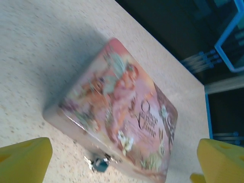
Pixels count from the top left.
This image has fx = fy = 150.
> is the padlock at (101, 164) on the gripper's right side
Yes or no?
no
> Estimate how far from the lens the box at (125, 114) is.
25.2cm
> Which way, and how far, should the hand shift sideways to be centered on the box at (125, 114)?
right 0.3cm
